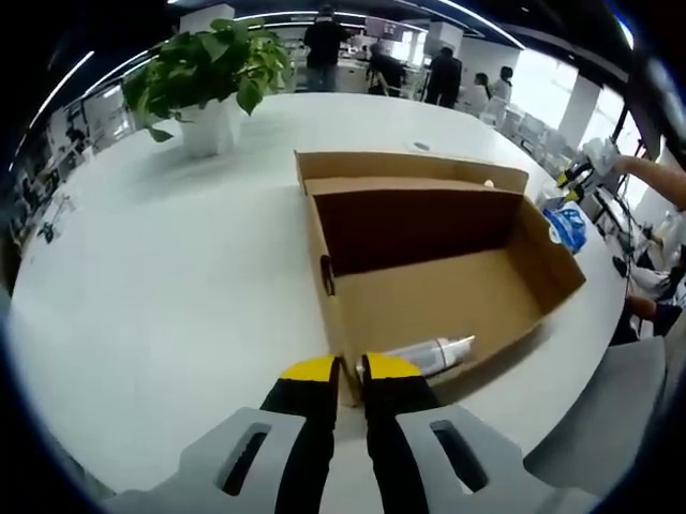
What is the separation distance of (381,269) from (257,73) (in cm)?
43.5

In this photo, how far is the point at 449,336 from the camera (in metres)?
0.201

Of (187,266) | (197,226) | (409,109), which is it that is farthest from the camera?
(409,109)

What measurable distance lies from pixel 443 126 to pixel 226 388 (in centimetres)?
87.4

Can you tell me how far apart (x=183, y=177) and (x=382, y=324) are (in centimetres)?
43.4

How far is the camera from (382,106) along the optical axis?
706mm

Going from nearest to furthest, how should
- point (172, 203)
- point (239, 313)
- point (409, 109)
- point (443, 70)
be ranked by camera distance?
point (239, 313), point (172, 203), point (409, 109), point (443, 70)

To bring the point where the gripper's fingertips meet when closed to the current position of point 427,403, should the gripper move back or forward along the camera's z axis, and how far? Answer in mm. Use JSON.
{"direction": "back", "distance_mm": 63}

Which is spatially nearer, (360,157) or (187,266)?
(187,266)

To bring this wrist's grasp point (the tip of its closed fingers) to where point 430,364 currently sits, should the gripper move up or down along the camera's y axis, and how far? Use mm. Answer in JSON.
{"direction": "down", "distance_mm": 37}

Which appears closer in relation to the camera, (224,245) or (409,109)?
(224,245)

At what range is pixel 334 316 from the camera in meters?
0.126

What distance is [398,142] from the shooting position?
482mm

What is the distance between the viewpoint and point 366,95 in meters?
0.813

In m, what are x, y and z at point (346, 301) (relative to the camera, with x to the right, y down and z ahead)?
(-0.005, 0.045, 0.218)

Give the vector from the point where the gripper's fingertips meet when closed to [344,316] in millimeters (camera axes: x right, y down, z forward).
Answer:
(-4, 7, 83)

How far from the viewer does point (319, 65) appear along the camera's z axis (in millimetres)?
1850

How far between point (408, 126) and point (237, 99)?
1.620 feet

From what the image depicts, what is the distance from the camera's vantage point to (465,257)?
10.75 inches

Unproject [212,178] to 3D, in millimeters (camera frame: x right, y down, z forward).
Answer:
(-245, -136, 330)

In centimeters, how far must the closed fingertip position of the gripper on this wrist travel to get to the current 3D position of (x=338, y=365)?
2.9

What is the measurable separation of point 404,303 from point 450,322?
0.054m

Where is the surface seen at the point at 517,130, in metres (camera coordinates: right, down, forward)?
(3.325, -2.511, 3.108)

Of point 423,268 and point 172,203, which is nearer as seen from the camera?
point 423,268

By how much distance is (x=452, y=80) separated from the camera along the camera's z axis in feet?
6.760

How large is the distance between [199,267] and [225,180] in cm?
18.1

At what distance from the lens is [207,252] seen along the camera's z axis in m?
0.236
